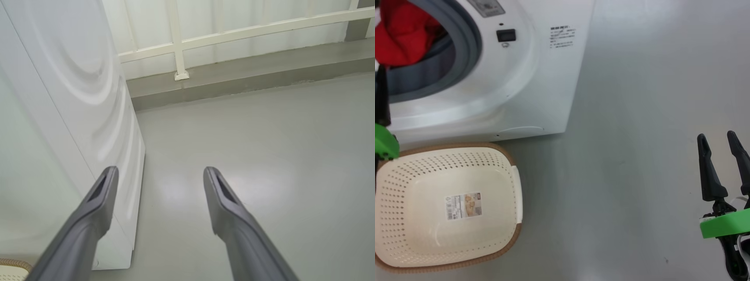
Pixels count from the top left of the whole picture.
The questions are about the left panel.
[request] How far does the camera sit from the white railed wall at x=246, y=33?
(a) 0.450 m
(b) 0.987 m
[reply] b
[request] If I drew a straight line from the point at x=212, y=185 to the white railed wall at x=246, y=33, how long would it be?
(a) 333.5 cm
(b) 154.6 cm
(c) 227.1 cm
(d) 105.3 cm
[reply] d
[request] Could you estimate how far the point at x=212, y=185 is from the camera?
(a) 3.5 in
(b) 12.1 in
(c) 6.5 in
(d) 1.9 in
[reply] a
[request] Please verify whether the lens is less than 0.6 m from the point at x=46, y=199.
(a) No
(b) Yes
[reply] b
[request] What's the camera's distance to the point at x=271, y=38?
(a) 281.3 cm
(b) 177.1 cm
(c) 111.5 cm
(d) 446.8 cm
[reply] c
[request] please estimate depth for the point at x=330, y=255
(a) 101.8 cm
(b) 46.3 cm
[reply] b
